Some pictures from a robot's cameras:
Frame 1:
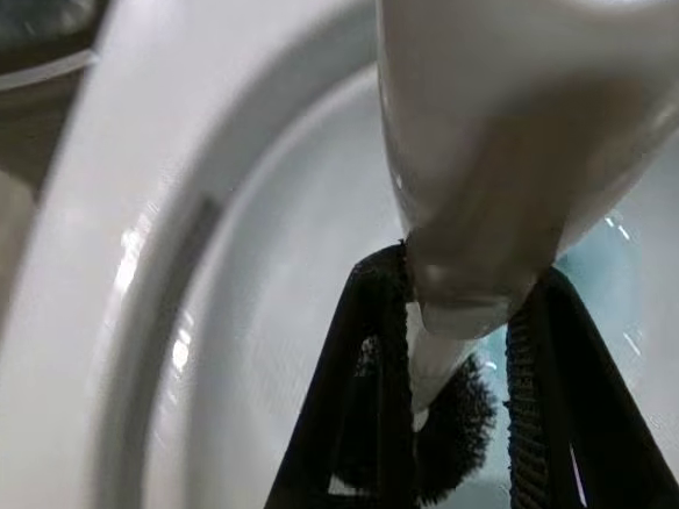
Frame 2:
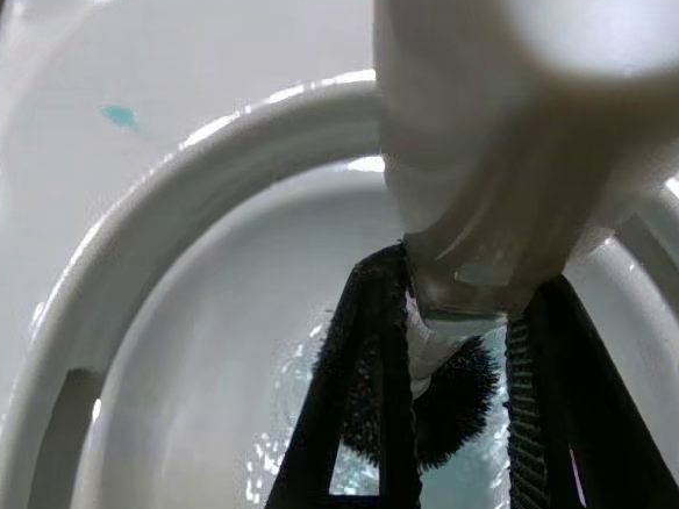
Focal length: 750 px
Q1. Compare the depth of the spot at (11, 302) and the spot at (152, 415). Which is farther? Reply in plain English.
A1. Depth comparison of the spot at (11, 302) and the spot at (152, 415): the farther is the spot at (152, 415).

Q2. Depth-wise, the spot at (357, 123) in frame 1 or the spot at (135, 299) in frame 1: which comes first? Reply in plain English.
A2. Between the spot at (357, 123) in frame 1 and the spot at (135, 299) in frame 1, the lens is nearest to the spot at (135, 299) in frame 1.

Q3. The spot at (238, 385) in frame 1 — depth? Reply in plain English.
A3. The distance between the lens and the spot at (238, 385) in frame 1 is 37.1 centimetres.

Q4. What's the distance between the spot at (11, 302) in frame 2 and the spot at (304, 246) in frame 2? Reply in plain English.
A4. The segment joining the spot at (11, 302) in frame 2 and the spot at (304, 246) in frame 2 has a length of 14.3 centimetres.

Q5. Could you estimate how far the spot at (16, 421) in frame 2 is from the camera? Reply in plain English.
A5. The spot at (16, 421) in frame 2 appears at a camera distance of 28.5 centimetres.

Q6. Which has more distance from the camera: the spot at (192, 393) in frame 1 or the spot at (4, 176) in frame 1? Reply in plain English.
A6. Between the spot at (4, 176) in frame 1 and the spot at (192, 393) in frame 1, the more distant from the lens is the spot at (4, 176) in frame 1.

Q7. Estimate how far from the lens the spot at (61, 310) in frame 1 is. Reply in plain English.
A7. From where the picture was taken, the spot at (61, 310) in frame 1 is about 27.7 centimetres away.

